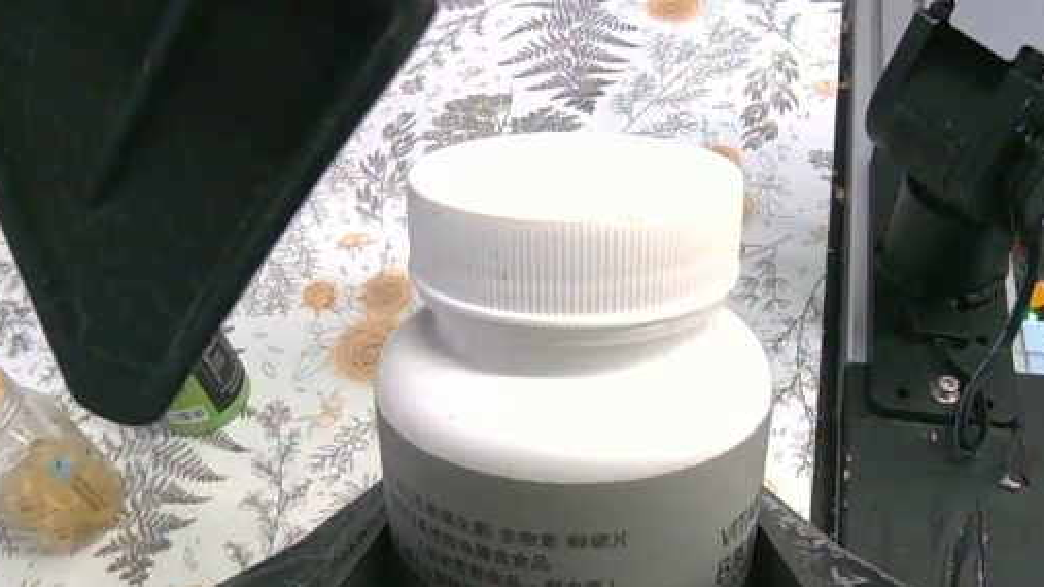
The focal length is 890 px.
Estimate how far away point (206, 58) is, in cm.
11.2
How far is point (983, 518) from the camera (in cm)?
40.0
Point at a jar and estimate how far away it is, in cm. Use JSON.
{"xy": [19, 460], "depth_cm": 37.0}
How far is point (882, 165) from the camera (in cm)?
53.1
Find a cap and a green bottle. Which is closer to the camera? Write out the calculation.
Cap: pixel (577, 225), depth ≈ 8.6 cm
Green bottle: pixel (206, 404), depth ≈ 44.0 cm
Comparison: 8.6 < 44.0
Closer to the camera: cap
